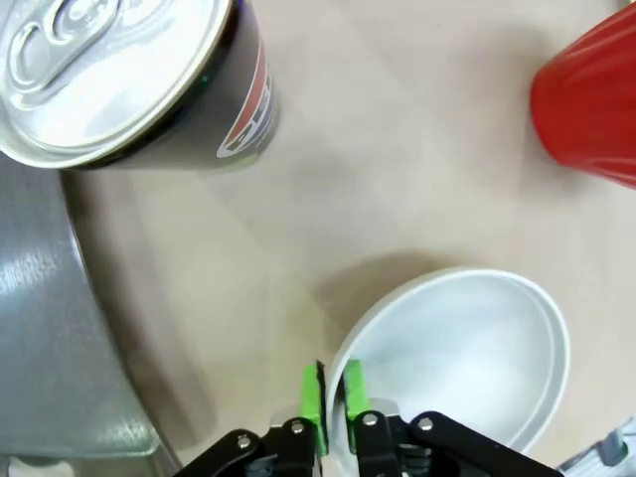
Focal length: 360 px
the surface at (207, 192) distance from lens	15.3 cm.
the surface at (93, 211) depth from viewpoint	15.1 cm.
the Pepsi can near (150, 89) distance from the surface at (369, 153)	12.2 cm.
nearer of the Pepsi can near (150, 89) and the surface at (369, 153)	The Pepsi can near (150, 89).
